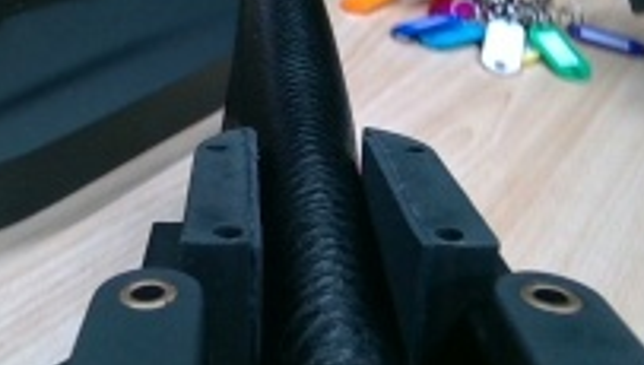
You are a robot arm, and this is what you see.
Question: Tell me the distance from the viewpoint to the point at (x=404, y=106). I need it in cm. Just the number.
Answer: 35.0

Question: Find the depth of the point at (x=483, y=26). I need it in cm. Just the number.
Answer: 42.3

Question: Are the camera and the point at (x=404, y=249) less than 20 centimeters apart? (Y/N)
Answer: Y

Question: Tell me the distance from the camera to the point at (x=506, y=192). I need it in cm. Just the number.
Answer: 30.4

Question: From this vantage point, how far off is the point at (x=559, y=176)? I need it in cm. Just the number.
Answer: 32.0

